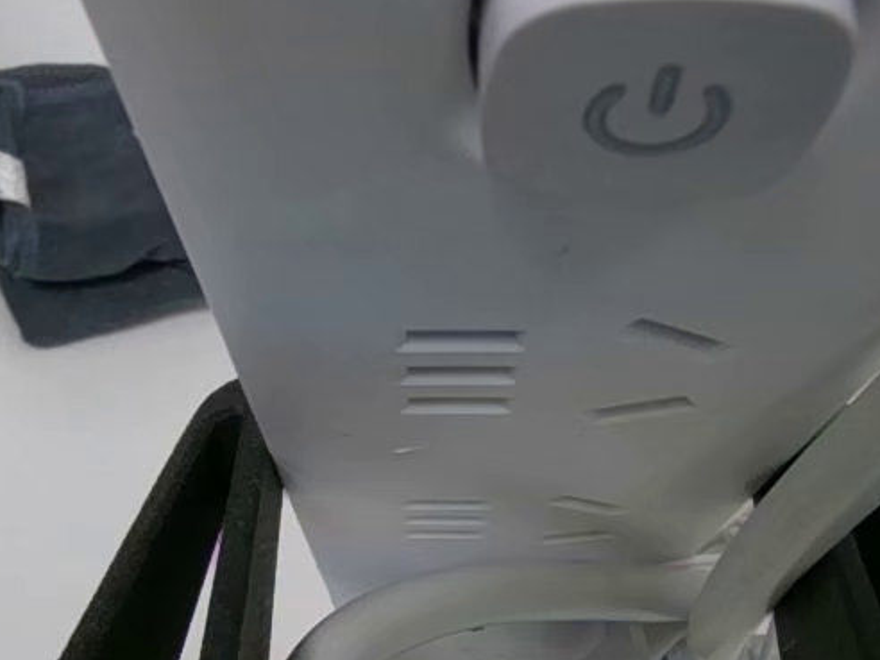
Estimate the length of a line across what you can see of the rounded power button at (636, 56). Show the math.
True size: about 1.8 cm
Edges: (480, 56), (852, 56)
Size in the image = 852 - 480 = 372 px
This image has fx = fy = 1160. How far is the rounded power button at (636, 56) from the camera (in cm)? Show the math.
Distance from the camera = focal length * true size / size in the image = 1160 * 1.8 / 372 = 5.6 cm
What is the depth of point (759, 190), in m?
0.070
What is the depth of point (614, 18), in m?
0.054
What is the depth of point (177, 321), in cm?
44.3
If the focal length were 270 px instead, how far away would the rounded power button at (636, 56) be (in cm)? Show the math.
Distance from the camera = focal length * true size / size in the image = 270 * 1.8 / 372 = 1.3 cm
